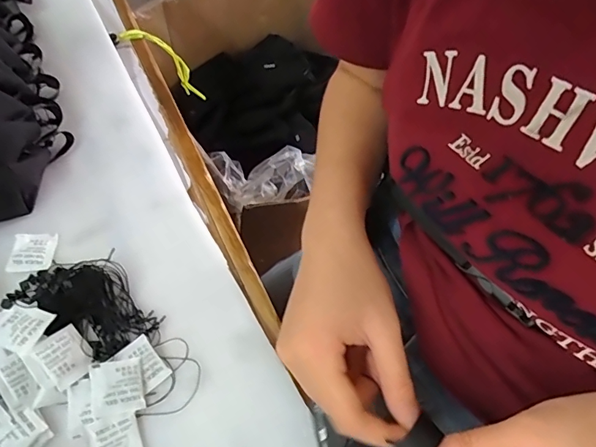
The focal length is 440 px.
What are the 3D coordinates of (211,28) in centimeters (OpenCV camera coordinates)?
(-19.8, -44.2, 102.1)

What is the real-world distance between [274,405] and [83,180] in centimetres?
30.0

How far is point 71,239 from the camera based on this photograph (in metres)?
0.432

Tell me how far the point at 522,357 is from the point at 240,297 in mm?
231

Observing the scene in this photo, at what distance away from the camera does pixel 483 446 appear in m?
0.220

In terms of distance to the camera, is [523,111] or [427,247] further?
[427,247]

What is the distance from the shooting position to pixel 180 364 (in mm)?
367

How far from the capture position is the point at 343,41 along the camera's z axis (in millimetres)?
342

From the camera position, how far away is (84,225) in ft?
1.444

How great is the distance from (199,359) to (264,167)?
38.9 centimetres

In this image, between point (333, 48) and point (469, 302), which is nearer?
point (469, 302)

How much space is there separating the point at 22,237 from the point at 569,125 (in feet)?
1.463

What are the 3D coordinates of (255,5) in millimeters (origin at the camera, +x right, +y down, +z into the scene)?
(-101, -509, 1058)

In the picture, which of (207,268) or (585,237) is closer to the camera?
(585,237)

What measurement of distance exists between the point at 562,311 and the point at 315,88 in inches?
34.64

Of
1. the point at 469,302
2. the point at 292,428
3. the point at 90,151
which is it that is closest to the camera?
the point at 469,302

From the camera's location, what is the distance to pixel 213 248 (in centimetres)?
43.4

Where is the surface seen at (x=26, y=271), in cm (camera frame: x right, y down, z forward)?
(-25.1, 4.5, 40.2)

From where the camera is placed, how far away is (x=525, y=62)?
21.8 centimetres

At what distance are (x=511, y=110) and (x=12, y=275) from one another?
1.377 feet

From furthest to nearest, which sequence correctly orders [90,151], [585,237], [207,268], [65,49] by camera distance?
[65,49]
[90,151]
[207,268]
[585,237]

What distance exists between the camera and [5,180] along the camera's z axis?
1.349ft

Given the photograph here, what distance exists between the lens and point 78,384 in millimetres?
346
